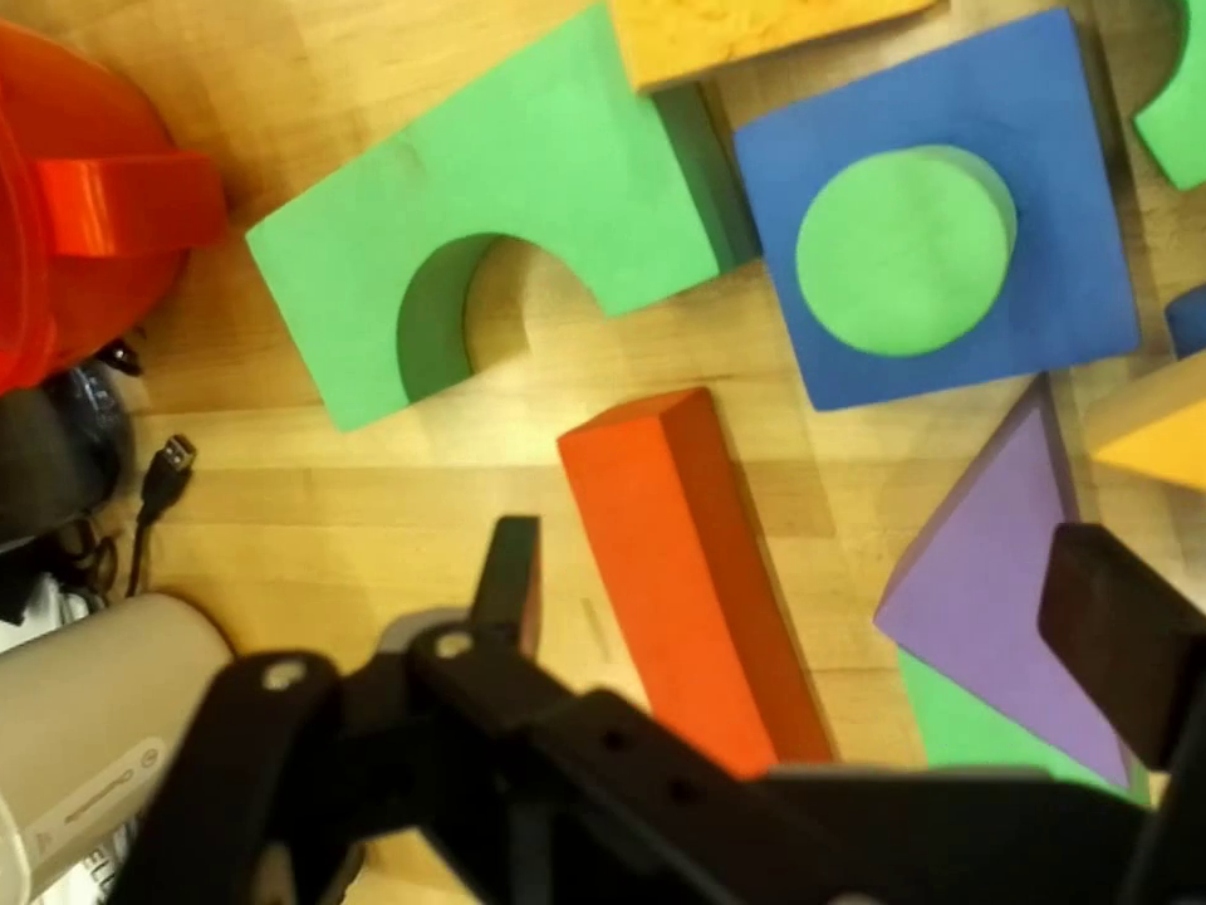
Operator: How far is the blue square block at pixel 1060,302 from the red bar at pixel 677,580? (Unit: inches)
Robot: 5.0 in
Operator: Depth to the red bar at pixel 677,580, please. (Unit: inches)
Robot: 10.7 in
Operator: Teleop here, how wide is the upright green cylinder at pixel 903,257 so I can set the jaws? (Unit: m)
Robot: 0.039 m
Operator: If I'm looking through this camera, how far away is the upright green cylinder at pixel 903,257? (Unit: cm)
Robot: 17.0 cm
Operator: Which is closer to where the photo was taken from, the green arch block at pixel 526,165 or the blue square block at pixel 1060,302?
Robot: The blue square block
